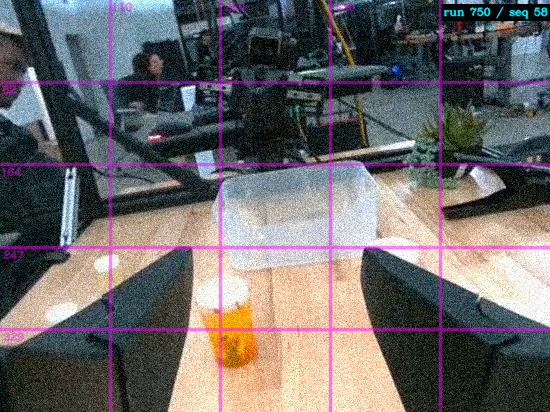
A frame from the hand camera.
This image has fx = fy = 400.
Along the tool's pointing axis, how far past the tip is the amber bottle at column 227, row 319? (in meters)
0.174 m
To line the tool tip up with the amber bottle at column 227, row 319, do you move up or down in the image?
Down
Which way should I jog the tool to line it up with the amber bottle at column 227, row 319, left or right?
Left
